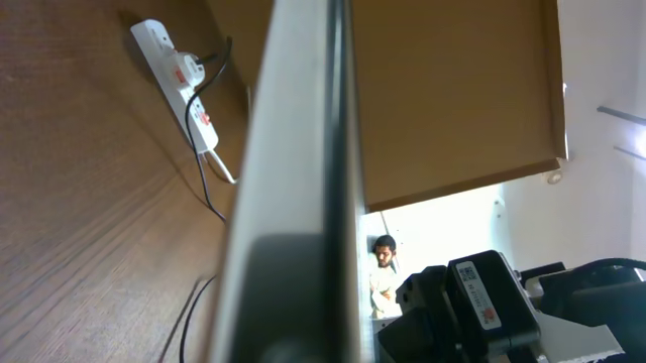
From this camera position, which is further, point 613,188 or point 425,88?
point 613,188

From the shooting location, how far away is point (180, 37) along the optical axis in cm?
61.1

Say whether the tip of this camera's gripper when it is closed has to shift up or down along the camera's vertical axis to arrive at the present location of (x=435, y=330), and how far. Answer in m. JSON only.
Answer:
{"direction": "down", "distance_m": 0.046}

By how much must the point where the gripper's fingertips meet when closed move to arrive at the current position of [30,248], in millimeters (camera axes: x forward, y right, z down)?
(156, -226, 18)

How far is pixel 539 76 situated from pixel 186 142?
2.759ft

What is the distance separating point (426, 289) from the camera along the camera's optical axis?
0.194 m

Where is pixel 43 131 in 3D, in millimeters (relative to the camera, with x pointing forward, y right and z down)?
(292, -252, -46)

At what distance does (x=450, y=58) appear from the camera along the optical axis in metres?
0.819

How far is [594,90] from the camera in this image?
2347 millimetres

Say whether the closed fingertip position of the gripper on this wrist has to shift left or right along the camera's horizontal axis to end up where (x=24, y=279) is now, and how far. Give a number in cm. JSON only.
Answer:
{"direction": "left", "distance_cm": 22.1}

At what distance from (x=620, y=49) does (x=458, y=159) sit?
2.288m

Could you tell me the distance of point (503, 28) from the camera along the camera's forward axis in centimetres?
78.6

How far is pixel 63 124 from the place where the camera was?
31.2cm

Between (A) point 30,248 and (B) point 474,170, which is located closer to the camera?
(A) point 30,248

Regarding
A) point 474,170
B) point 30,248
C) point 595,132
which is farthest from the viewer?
point 595,132

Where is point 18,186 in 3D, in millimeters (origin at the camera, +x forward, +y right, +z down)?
(257, -242, 3)

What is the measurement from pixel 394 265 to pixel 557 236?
1474 millimetres

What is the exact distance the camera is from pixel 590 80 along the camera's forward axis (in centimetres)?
232.2

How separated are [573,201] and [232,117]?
3047mm

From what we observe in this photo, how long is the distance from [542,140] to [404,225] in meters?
2.117

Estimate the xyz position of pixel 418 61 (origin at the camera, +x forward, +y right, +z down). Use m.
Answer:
(0.828, 0.240, -0.308)

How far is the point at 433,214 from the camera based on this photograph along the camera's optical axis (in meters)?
2.899

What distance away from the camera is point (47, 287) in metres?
0.254

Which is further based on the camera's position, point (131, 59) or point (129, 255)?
point (131, 59)

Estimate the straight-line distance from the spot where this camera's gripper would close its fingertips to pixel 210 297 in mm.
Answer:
414

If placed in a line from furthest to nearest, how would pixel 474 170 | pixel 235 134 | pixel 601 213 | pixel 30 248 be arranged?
pixel 601 213 → pixel 474 170 → pixel 235 134 → pixel 30 248

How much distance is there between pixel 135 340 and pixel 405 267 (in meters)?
2.823
